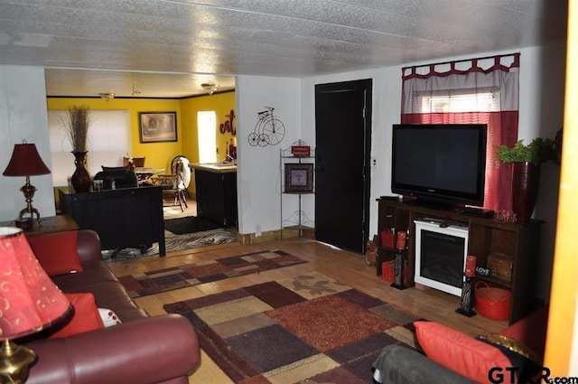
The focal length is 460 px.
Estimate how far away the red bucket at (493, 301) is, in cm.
369.9
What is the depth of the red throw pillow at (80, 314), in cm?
196.7
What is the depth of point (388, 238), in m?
4.633
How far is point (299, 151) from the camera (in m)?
6.090
